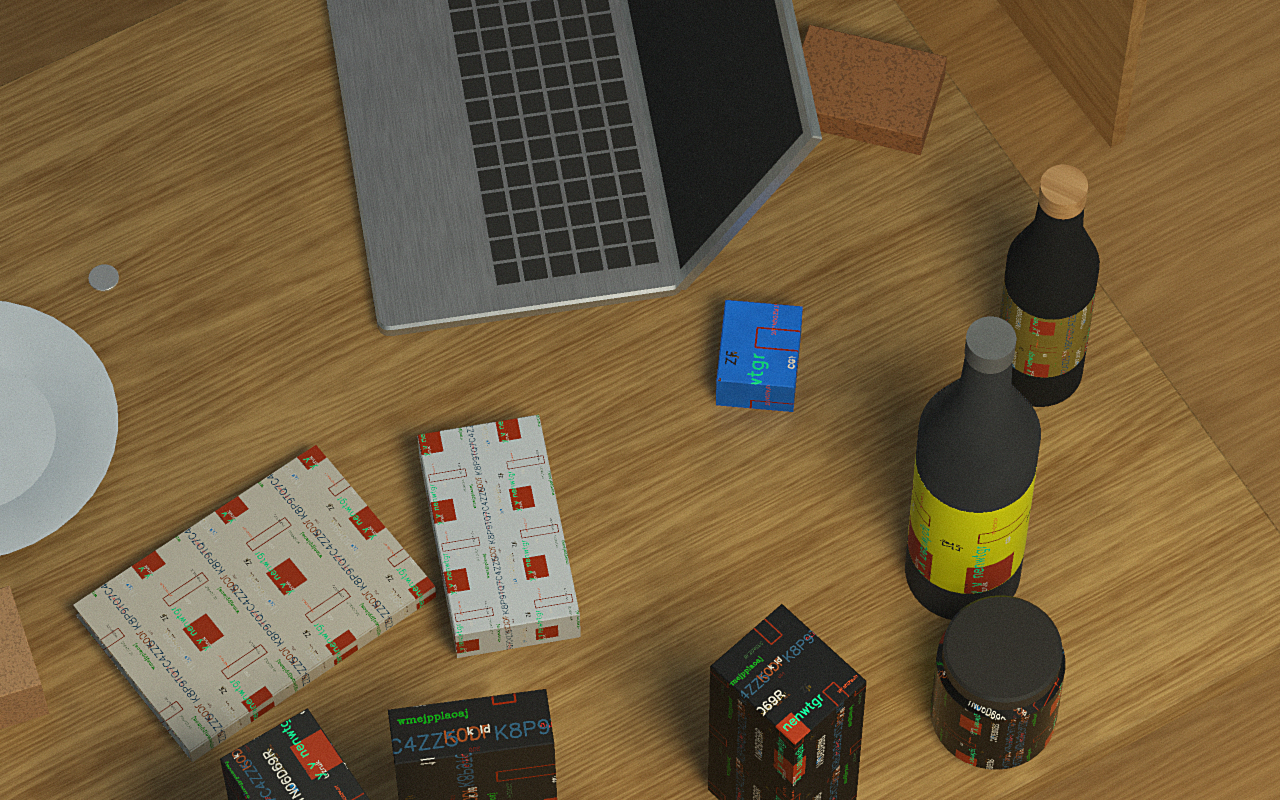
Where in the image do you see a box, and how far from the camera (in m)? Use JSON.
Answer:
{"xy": [498, 536], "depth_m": 2.965}

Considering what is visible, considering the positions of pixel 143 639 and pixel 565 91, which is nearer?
pixel 143 639

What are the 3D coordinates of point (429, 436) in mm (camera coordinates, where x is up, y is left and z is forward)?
(-24, 139, 3002)

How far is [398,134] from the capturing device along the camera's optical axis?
10.317ft

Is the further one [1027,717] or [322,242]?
[322,242]

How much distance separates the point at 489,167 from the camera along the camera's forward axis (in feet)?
10.272

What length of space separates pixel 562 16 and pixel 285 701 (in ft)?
1.813

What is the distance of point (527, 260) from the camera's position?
121.77 inches

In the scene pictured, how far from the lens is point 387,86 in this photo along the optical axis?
10.381 feet

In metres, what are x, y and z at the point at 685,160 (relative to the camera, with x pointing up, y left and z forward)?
(0.162, -0.031, 3.090)

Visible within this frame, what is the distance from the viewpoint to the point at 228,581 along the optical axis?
2970mm

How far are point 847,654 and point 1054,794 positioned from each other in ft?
2.419

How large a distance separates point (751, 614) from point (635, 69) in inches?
16.69

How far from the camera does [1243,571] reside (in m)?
2.988

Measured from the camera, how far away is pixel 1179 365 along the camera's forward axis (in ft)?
12.625

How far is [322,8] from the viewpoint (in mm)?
3211

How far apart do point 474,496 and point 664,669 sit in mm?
169
